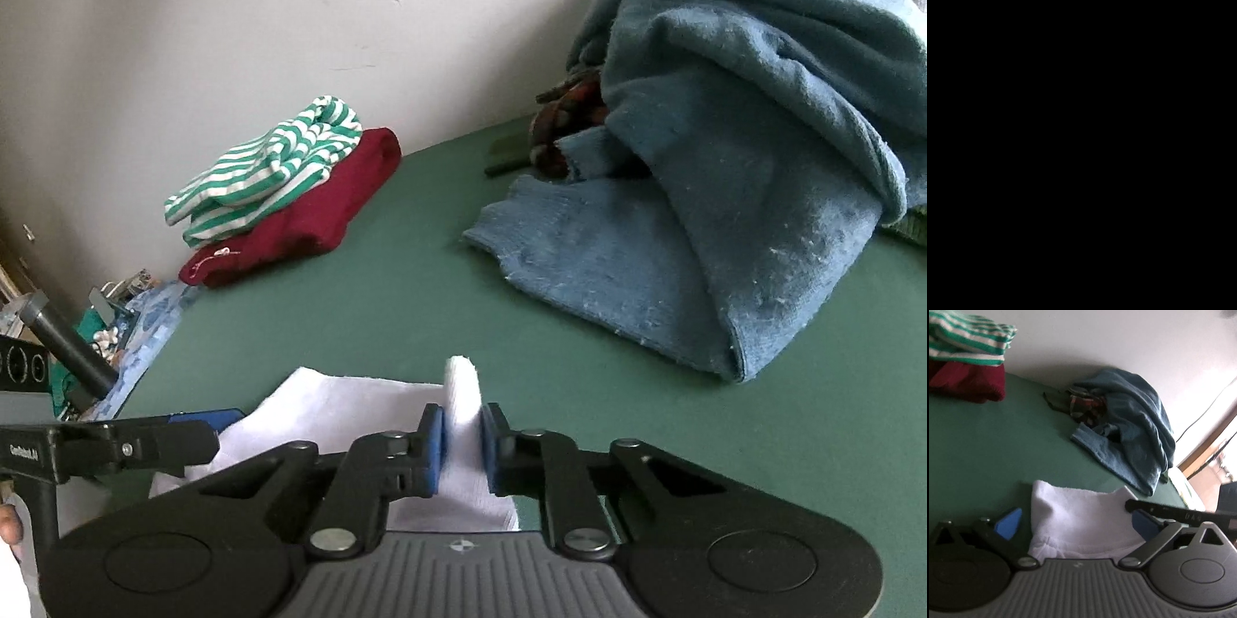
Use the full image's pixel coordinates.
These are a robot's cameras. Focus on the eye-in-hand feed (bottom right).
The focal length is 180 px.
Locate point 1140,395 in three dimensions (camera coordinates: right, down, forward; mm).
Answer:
(147, -172, 406)

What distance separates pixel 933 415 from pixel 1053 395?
29.0cm

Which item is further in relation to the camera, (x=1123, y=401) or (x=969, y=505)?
(x=1123, y=401)

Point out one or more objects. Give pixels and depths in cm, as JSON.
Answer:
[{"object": "white garment", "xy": [1081, 523], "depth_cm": 17.5}]

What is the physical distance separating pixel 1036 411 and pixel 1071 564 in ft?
0.961

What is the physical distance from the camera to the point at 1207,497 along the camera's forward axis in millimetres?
2035

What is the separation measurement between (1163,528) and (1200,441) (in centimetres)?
138.5

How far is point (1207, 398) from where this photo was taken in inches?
29.51

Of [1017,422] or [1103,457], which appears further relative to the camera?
[1103,457]

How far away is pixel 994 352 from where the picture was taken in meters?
0.185

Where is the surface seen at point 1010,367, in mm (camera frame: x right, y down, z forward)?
(-175, -238, 360)

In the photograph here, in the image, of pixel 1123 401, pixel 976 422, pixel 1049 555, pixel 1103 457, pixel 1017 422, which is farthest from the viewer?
pixel 1123 401

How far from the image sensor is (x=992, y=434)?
0.201 meters

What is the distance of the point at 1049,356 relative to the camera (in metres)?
0.380

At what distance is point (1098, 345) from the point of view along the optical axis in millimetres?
400

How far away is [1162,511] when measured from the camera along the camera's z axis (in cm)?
19.9

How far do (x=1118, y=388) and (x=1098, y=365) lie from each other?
11.5 centimetres

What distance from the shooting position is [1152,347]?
0.447 metres
